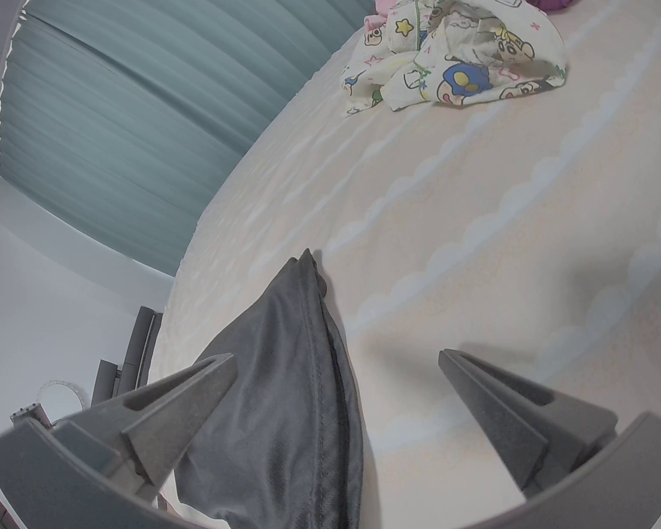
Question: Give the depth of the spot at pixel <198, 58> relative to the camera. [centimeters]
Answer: 88.4

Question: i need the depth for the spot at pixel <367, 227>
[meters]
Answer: 0.185

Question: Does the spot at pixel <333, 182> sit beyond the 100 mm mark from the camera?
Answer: yes

